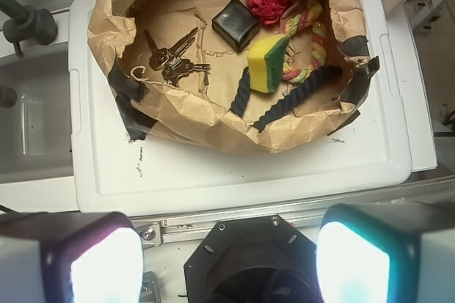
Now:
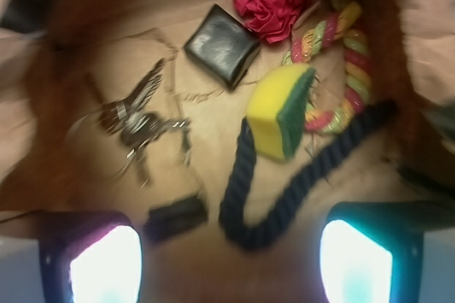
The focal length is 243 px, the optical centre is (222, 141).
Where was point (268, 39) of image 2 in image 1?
[265, 22]
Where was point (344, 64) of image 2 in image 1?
[311, 43]
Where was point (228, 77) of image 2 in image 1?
[238, 40]
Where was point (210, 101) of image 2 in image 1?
[224, 57]
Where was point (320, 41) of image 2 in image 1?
[296, 25]
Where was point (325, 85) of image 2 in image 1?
[298, 56]
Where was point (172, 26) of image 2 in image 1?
[205, 8]
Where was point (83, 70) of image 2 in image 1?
[143, 28]
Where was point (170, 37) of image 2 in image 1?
[203, 14]
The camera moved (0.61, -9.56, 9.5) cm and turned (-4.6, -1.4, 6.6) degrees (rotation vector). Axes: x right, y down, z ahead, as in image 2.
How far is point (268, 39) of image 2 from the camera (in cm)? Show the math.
In image 1: (265, 22)
Lens distortion: small
With the camera's turn undone = (265, 22) rotated by (4.6, 1.4, -6.6) degrees = (257, -9)
Disparity in y = -9 - 39 = -48 px
Pixels from centre = -9 - 141 = -150 px
Depth = (focal length * move down - pixels from centre * move ahead) / disparity = (243 * (-9.56) - (-150) * 9.5) / (-48) = (-2323.08 - (-1425)) / (-48) = -898.08 / (-48) = 18.7 cm
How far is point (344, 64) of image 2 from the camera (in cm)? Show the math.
In image 1: (311, 43)
Lens distortion: small
With the camera's turn undone = (311, 43) rotated by (4.6, 1.4, -6.6) degrees = (308, 8)
Disparity in y = 8 - 64 = -56 px
Pixels from centre = 8 - 141 = -133 px
Depth = (focal length * move down - pixels from centre * move ahead) / disparity = (243 * (-9.56) - (-133) * 9.5) / (-56) = (-2323.08 - (-1263.5)) / (-56) = -1059.58 / (-56) = 18.9 cm
